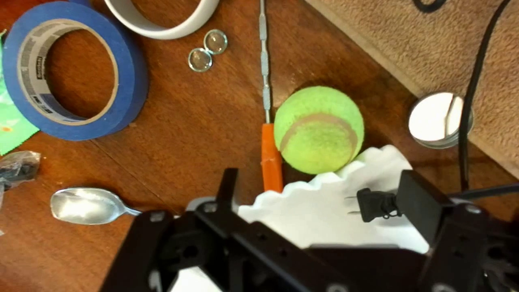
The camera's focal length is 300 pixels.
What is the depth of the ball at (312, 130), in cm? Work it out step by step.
Physical span ≈ 5.9 cm
Endpoints: (274, 136), (363, 123)
Span in pixels = √((363 − 274)² + (136 − 123)²) = 90 px
Depth = focal length × physical span ÷ span in pixels = 300 × 5.9 ÷ 90 = 19.7 cm
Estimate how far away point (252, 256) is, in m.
0.085
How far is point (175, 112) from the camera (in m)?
0.262
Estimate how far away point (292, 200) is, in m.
0.235
